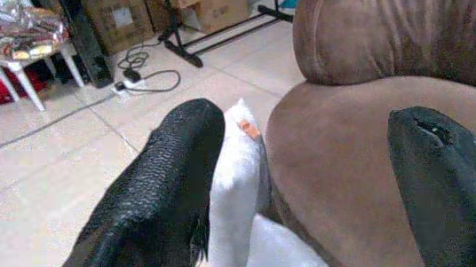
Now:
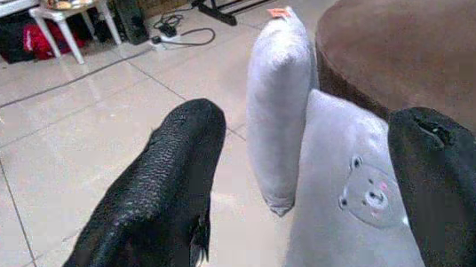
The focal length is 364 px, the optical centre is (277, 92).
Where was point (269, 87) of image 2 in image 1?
[217, 202]
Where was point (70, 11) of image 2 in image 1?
[28, 60]
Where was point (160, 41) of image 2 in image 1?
[124, 87]
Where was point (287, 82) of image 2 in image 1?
[234, 200]
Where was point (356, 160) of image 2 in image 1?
out of view
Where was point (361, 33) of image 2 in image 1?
[304, 152]
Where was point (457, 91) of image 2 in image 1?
[382, 245]
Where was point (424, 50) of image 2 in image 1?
[358, 186]
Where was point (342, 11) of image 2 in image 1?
[291, 112]
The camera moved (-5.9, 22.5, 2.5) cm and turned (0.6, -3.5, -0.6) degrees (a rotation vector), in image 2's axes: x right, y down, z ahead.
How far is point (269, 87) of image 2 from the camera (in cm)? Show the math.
Match in image 1: (217, 202)
Lens distortion: small
Without the rotation = (217, 202) rotated by (-0.6, 3.5, 0.6) degrees = (238, 205)
Disparity in y = 205 - 87 = 118 px
Pixels from centre = 205 - 92 = 113 px
Depth = (focal length · move down - pixels from centre · move ahead) / disparity = (364 · 22.5 - 113 · 2.5) / 118 = (8190 - 282.5) / 118 = 7907.5 / 118 = 67.0 cm
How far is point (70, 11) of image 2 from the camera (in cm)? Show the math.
Match in image 1: (28, 60)
Lens distortion: small
Without the rotation = (28, 60) rotated by (-0.6, 3.5, 0.6) degrees = (60, 63)
Disparity in y = 63 - 11 = 52 px
Pixels from centre = 63 - 92 = -29 px
Depth = (focal length · move down - pixels from centre · move ahead) / disparity = (364 · 22.5 - (-29) · 2.5) / 52 = (8190 - (-72.5)) / 52 = 8262.5 / 52 = 158.9 cm
